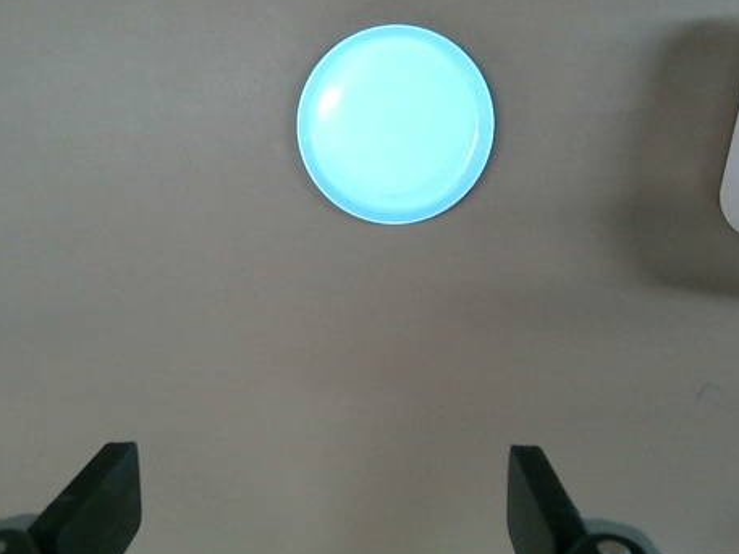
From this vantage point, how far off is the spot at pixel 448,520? 69.6 cm, roughly.
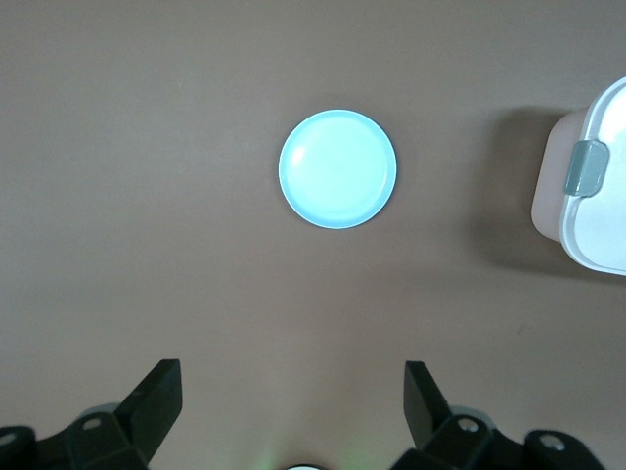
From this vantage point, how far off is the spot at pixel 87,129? 63.2 cm, roughly.
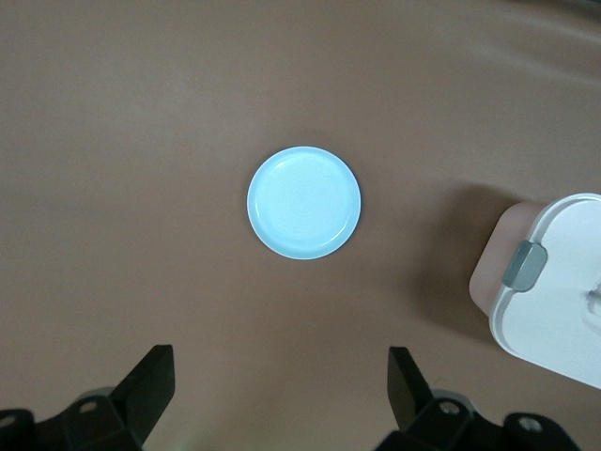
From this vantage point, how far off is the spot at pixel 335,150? 59.9 cm, roughly.
